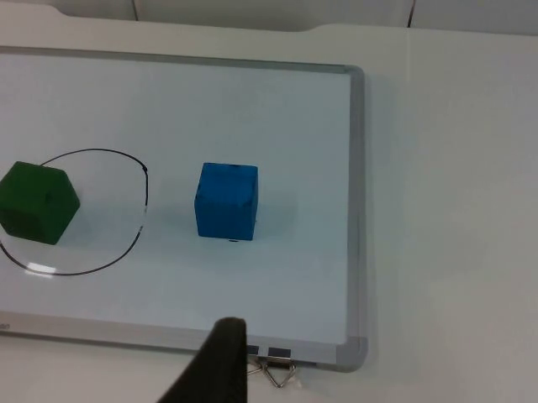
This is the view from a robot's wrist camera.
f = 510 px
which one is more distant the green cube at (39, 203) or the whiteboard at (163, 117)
the whiteboard

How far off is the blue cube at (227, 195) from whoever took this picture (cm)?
about 43.2 cm

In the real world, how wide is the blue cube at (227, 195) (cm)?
about 5.2 cm

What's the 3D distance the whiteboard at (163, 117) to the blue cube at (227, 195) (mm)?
about 193 mm

